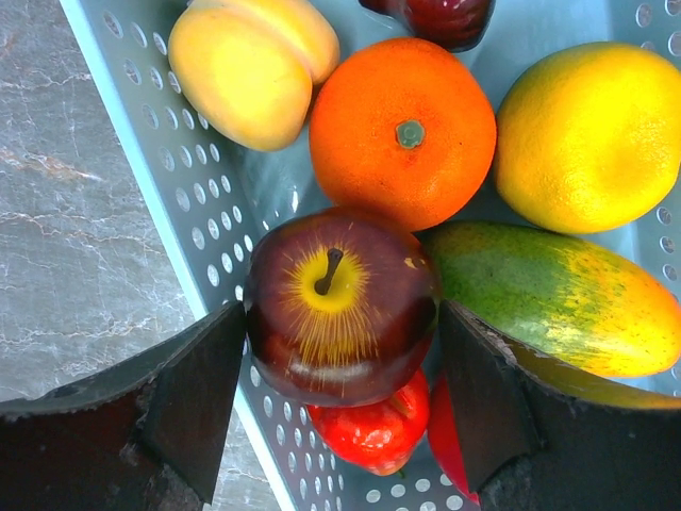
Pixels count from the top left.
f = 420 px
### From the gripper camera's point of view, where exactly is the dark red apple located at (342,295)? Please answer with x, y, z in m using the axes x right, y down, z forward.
(-0.002, 0.013, 0.131)

